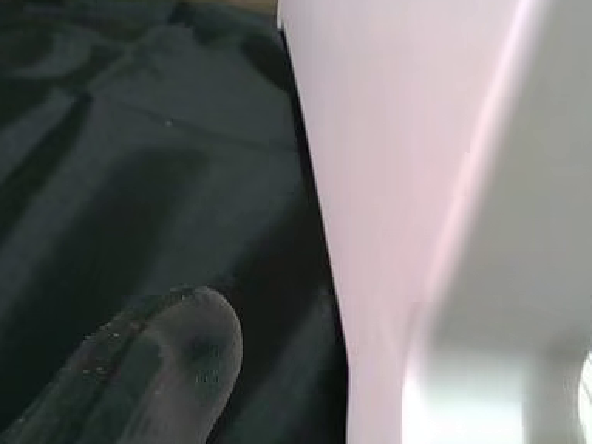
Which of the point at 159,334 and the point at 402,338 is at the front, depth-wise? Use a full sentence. Comparing the point at 159,334 and the point at 402,338, the smaller distance from the camera belongs to the point at 159,334.
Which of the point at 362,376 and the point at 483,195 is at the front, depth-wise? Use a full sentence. Comparing the point at 362,376 and the point at 483,195, the smaller distance from the camera belongs to the point at 483,195.
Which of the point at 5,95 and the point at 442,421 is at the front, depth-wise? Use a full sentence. Comparing the point at 5,95 and the point at 442,421, the smaller distance from the camera belongs to the point at 442,421.
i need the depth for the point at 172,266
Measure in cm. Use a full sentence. Relative to the camera, the point at 172,266 sits at a depth of 19.5 cm.
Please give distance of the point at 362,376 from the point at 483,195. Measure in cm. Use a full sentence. The point at 362,376 and the point at 483,195 are 6.2 cm apart.
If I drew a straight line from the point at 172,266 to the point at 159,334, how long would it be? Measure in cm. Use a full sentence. Between the point at 172,266 and the point at 159,334, the distance is 11.9 cm.
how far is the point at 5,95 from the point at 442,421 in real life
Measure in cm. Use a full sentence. distance from the point at 442,421 to the point at 5,95 is roughly 26.9 cm
